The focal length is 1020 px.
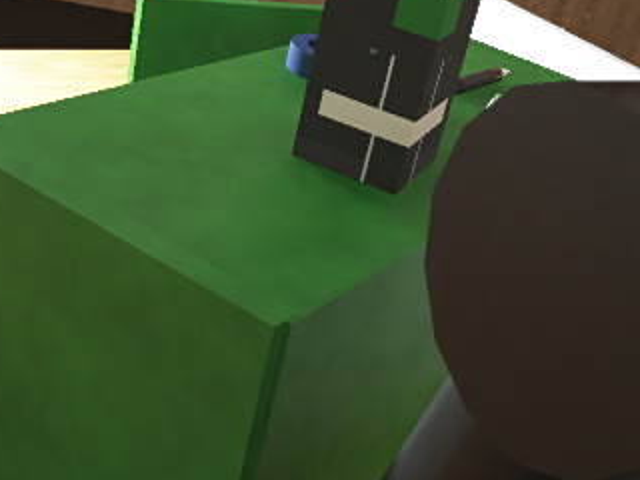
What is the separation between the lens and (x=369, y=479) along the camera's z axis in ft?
2.146

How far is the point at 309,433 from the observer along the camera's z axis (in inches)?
20.84

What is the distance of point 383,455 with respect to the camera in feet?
2.155

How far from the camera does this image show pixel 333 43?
57.8 centimetres

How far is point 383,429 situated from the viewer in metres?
0.633

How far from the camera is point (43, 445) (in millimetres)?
571
